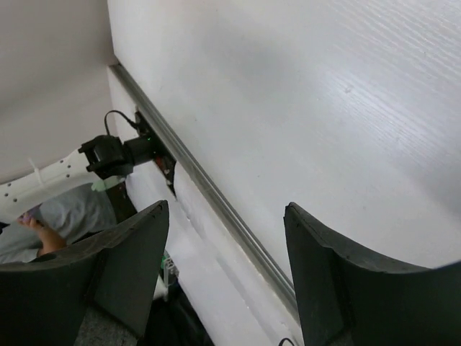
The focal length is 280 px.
Question: Along the gripper's pointing direction, would the metal rail lie beyond a 7 cm advance?
Answer: yes

